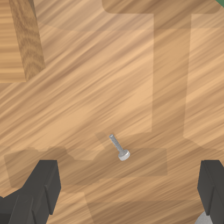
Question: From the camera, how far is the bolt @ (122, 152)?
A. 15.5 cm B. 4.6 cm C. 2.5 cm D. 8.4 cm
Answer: A.

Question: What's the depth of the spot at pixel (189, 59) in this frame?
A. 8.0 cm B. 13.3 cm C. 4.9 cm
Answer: B.

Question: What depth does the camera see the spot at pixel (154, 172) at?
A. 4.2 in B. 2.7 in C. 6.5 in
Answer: C.

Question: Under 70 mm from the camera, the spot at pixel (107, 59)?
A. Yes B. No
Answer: B.

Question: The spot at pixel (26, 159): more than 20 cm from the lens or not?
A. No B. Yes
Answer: A.

